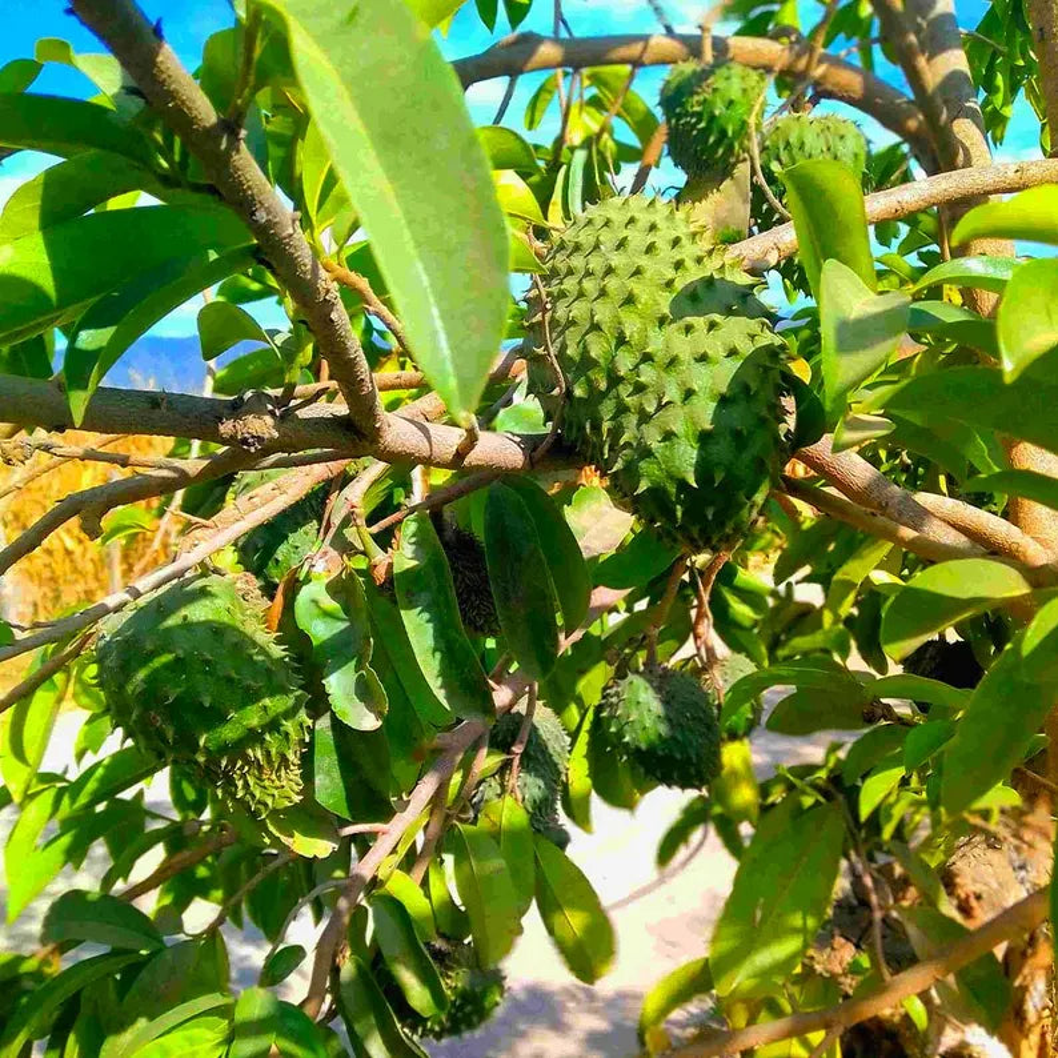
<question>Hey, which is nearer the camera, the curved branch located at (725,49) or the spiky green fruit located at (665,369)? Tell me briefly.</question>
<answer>I'd say the spiky green fruit.</answer>
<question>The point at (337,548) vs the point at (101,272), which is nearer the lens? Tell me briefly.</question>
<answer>The point at (101,272), by the look of it.</answer>
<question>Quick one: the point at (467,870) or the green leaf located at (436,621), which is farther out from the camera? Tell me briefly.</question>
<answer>The point at (467,870), I'd say.</answer>
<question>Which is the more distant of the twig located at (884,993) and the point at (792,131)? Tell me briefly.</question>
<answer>It's the point at (792,131).</answer>
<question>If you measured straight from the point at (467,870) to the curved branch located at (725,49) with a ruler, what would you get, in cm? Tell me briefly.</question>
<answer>Around 77.0 cm.</answer>
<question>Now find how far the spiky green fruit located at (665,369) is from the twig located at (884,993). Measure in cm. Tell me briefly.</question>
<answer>Roughly 44.8 cm in a straight line.</answer>
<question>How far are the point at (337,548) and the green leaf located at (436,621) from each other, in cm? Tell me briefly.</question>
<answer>Estimated: 7.6 cm.</answer>
